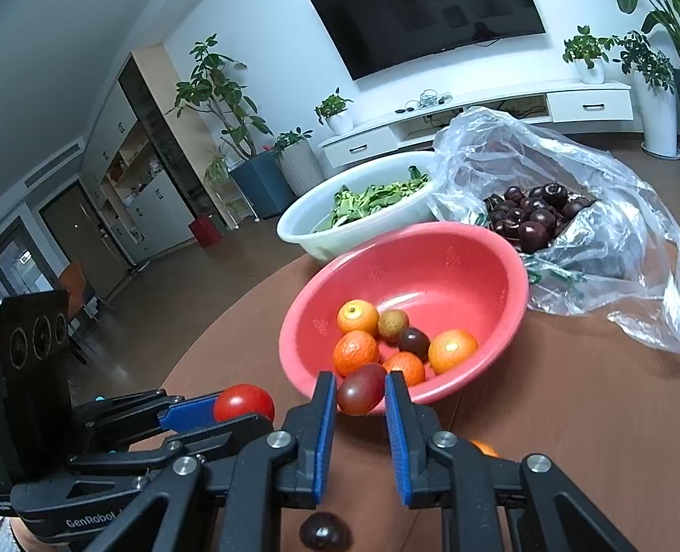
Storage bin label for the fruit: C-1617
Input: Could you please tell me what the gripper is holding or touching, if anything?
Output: The gripper is holding a round reddish-purple fruit between its blue-lined jaws.
Input: Could you estimate how far the spot at (x=147, y=403) is from the camera?
Output: 0.15 metres
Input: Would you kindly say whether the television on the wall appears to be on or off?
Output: Off
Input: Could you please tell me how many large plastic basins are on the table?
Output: Two basins
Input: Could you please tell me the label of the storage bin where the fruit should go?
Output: C-1617
